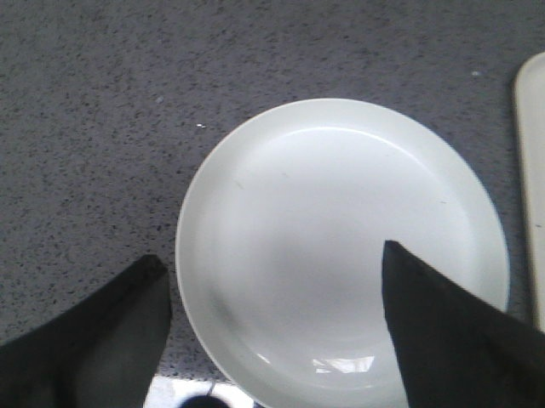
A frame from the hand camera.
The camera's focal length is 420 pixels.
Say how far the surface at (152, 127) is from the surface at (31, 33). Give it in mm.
120 mm

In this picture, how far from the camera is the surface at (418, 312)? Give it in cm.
9.6 cm

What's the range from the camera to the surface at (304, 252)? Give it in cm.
25.4 cm

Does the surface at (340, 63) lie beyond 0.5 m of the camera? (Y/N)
N

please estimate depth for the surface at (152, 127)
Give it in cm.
28.2 cm

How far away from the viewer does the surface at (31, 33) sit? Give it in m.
0.306 m

